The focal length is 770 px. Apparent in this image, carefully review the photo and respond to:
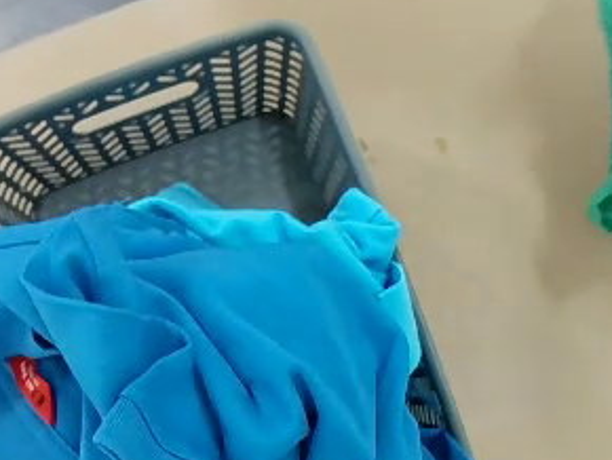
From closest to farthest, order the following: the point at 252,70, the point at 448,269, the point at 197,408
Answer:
the point at 197,408 < the point at 252,70 < the point at 448,269

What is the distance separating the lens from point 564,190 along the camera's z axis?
0.56m

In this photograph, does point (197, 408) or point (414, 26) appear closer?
point (197, 408)

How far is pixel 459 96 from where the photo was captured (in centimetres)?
56.7

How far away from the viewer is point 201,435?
0.979 feet

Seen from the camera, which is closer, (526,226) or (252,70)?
(252,70)

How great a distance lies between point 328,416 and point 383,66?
0.33m

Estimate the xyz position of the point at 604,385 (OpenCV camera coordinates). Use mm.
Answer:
(223, 110, 533)

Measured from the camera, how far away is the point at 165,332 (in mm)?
297

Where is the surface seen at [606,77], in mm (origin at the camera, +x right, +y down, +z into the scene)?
(240, -126, 575)

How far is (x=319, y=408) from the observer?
1.051 ft

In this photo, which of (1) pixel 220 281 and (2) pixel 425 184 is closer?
(1) pixel 220 281

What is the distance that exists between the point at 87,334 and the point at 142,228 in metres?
0.05

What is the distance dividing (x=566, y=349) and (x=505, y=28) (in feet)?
0.82

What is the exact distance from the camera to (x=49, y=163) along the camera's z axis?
49.3 cm

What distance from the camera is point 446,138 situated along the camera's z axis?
561mm

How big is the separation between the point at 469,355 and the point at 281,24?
263mm

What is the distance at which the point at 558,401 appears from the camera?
52.9 centimetres

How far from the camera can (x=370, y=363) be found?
0.34 meters

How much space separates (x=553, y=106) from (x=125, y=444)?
427 mm

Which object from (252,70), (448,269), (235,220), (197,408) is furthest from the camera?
(448,269)

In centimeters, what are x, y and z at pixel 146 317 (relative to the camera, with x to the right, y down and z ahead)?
(-6.2, 3.4, 29.5)

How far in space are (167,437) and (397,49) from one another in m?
0.38
